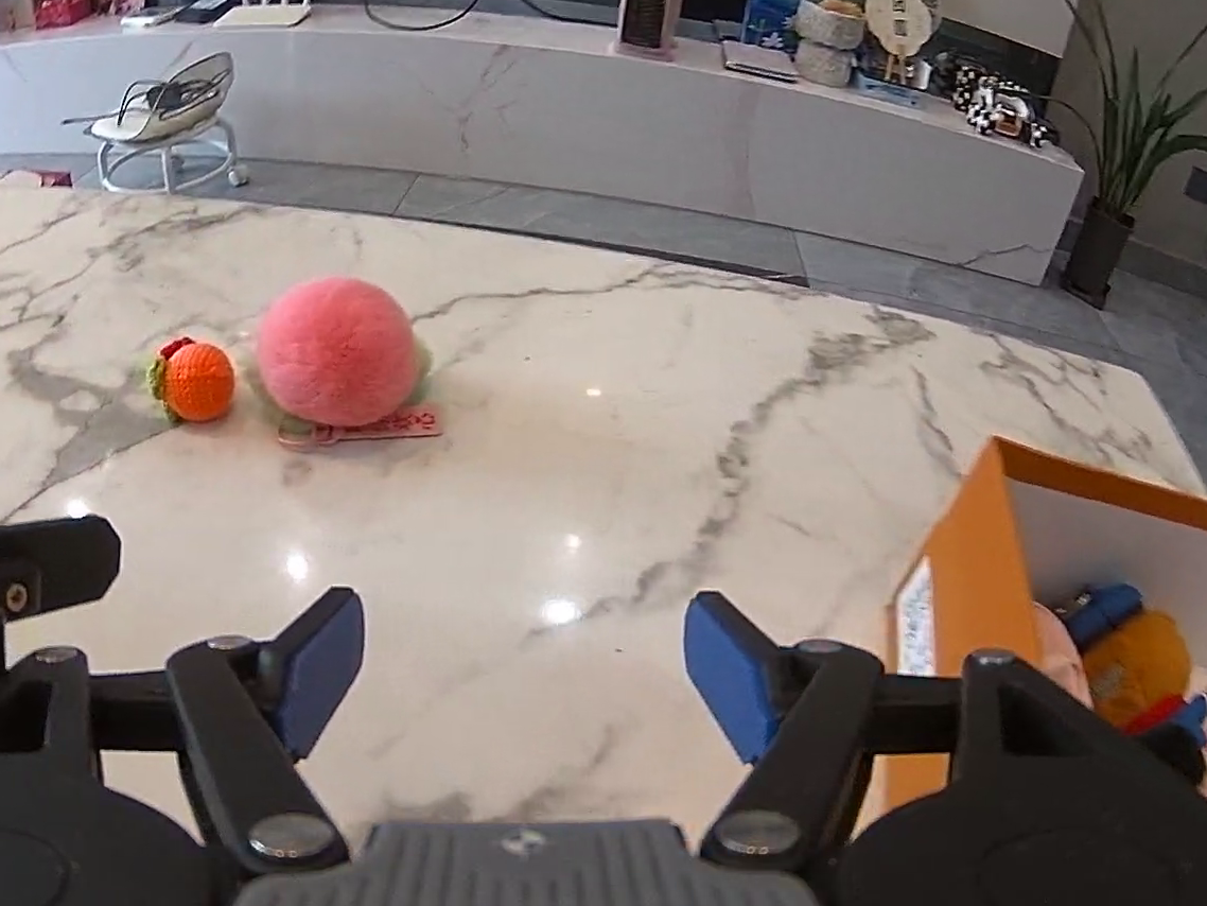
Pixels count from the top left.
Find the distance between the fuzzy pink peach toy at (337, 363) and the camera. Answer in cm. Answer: 37.6 cm.
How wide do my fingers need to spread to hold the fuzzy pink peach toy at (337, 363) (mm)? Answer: 81 mm.
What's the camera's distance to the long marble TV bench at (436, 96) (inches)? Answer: 58.5 in.
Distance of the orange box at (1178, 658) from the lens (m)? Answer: 0.260 m.
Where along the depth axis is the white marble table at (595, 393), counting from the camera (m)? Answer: 0.466 m.
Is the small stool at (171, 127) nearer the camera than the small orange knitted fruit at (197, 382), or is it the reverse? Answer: The small orange knitted fruit.
